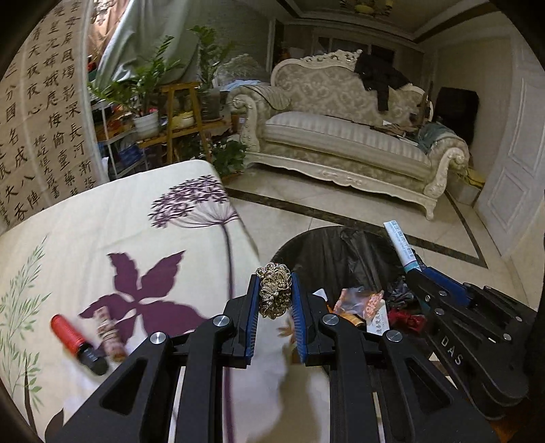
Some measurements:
**Tell me the distance from the camera to pixel (252, 220). Give it in millimetres.**
1222 mm

**Pixel (438, 151) or pixel (365, 366), farther from camera?**
pixel (438, 151)

**What distance separates pixel (255, 183) from the camera (millimetres)?**
1515 mm

**i need the depth for pixel (263, 224)
Give it in millimetres.**
1199 mm

**Is the separation between pixel (171, 65) and the camera under 500 mm?**
no

**What distance is there between pixel (171, 65) and pixel (255, 183) (millimetres)?**
1035 mm

